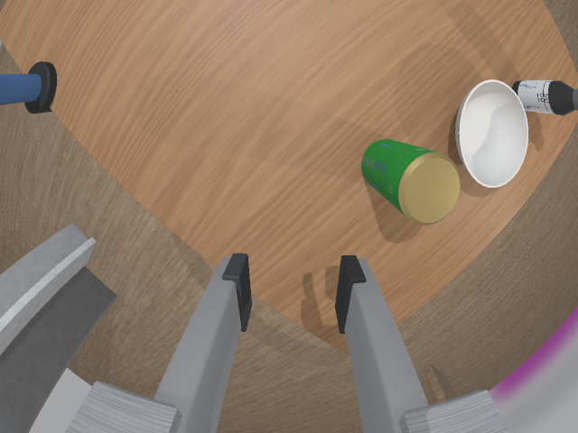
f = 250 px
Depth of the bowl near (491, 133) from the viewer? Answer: 275 mm
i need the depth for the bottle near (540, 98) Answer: 196 mm
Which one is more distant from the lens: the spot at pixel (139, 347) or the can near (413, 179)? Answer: The spot at pixel (139, 347)
